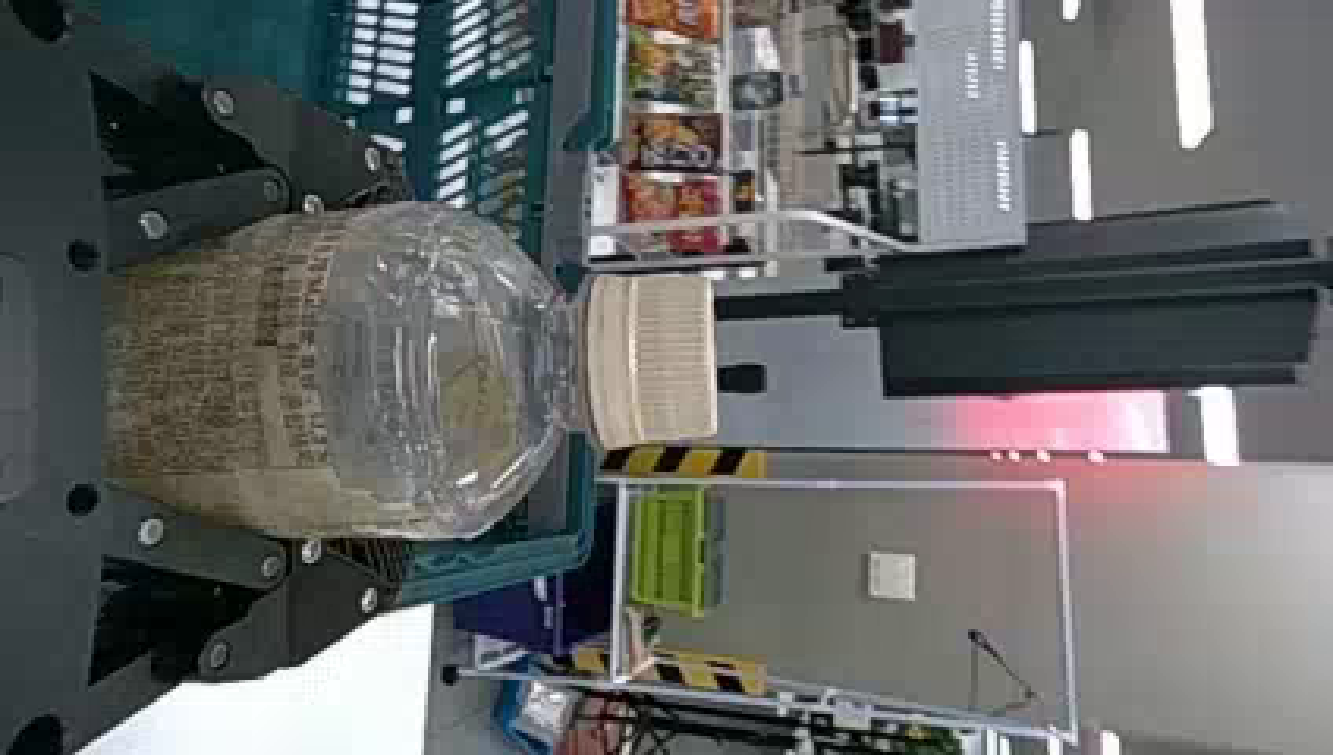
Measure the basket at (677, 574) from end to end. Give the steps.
Physical span ≈ 32.2 cm
Edges: (679, 489), (679, 611)
Apparent span = 611 − 489 = 122 px
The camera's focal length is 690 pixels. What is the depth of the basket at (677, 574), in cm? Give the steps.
Distance = focal length × physical span ÷ apparent span = 690 × 32.2 ÷ 122 = 182.1 cm
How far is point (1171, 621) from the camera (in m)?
1.68
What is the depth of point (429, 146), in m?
0.47
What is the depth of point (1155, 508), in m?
1.73
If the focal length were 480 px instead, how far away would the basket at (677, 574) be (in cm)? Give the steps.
Distance = focal length × physical span ÷ apparent span = 480 × 32.2 ÷ 122 = 126.7 cm
